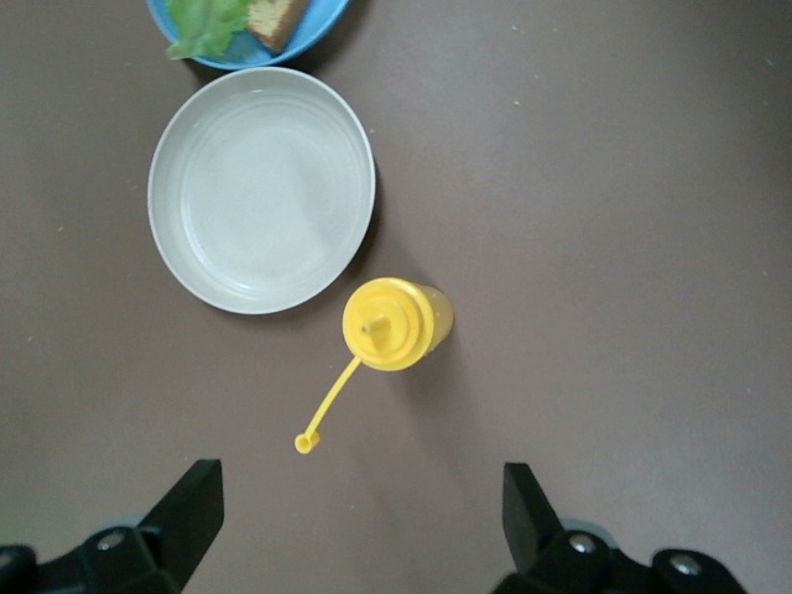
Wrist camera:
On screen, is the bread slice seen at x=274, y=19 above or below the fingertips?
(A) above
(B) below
A
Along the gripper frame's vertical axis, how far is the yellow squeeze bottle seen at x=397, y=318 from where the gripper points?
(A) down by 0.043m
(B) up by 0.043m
B
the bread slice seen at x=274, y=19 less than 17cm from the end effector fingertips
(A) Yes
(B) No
B
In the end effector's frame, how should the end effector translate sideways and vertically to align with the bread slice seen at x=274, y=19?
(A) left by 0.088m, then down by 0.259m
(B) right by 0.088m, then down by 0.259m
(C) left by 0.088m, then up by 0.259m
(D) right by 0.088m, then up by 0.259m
C
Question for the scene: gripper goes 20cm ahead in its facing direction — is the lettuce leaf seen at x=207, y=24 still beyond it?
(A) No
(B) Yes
B
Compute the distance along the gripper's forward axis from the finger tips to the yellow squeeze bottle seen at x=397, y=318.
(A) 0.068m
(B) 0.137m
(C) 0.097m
A
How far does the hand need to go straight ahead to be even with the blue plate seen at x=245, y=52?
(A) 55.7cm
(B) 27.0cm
B
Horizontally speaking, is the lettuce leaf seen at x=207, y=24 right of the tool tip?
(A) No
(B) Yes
A
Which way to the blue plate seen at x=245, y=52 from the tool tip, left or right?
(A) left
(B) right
A
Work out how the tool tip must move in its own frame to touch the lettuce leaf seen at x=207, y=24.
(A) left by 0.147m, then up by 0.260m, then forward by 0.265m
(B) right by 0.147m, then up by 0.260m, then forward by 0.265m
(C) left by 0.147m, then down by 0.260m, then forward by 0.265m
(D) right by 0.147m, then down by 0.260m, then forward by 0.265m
A
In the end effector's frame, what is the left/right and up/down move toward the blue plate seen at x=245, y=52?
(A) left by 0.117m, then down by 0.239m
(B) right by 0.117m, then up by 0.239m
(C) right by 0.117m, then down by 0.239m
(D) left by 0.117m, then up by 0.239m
D
